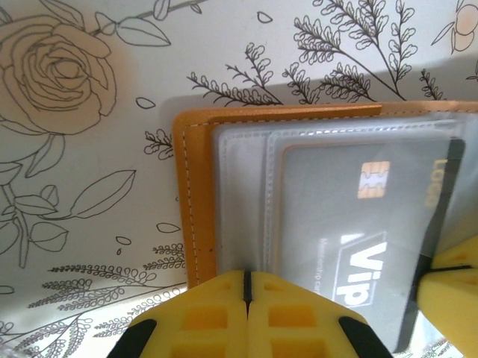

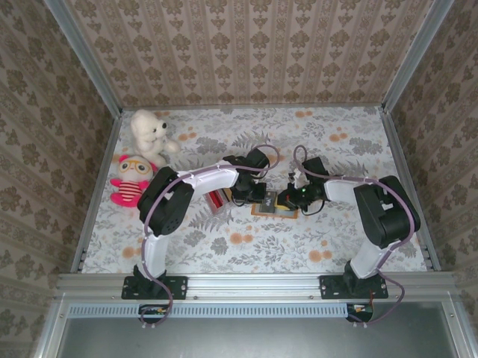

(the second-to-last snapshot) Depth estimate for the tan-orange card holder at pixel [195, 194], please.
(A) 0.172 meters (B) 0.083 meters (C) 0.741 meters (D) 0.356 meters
(B)
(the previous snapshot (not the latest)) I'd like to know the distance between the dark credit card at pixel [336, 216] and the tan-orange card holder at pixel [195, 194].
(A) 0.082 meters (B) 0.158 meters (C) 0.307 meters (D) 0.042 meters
(D)
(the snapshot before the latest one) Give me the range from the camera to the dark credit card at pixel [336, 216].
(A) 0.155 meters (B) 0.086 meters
(B)
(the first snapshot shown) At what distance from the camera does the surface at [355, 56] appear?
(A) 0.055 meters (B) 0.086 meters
(B)
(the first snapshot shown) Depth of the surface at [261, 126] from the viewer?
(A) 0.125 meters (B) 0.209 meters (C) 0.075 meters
(C)
